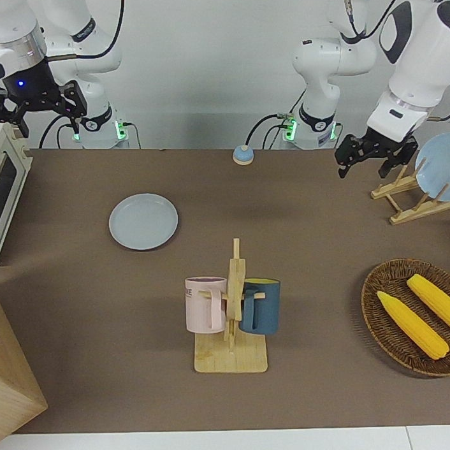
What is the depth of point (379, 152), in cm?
74.7
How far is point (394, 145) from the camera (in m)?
0.710
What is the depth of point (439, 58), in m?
0.569
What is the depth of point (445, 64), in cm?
57.2
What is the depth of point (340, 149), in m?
0.769
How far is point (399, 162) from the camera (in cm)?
79.9
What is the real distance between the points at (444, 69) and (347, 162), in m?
0.239
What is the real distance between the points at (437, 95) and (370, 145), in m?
0.144
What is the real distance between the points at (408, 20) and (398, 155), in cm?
27.2
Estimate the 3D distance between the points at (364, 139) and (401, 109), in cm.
11.2
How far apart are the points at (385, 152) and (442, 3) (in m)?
0.268
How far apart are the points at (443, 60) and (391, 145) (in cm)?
17.3
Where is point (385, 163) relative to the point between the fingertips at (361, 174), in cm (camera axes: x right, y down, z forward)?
4.5, -2.2, -1.8
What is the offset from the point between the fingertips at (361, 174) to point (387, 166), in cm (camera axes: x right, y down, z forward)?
4.6, -1.6, -2.1
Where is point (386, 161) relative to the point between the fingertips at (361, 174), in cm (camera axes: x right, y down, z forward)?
4.6, -2.6, -1.8
